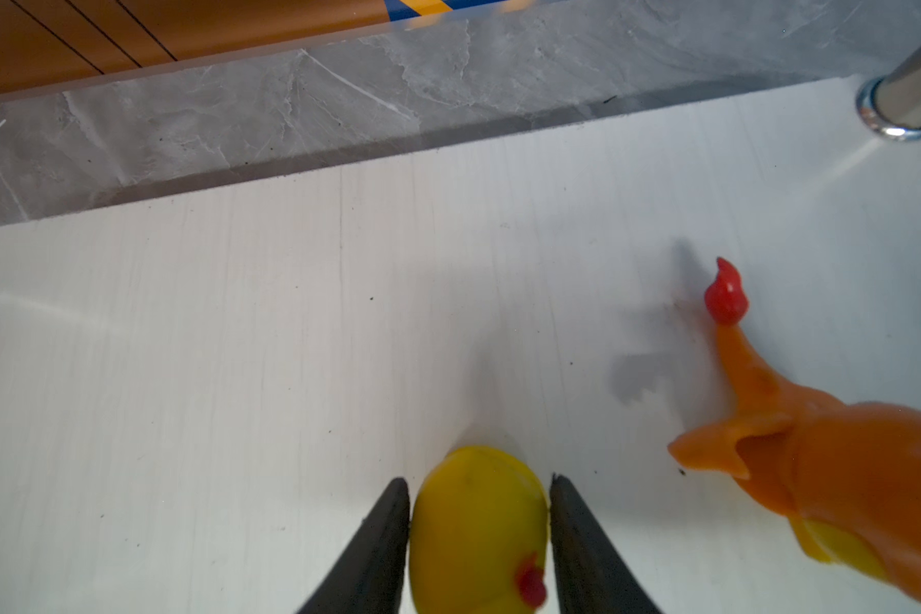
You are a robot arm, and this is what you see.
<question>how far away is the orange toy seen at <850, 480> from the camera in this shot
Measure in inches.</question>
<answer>3.1 inches</answer>
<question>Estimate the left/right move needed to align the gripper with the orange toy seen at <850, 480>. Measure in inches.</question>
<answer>3.4 inches right</answer>
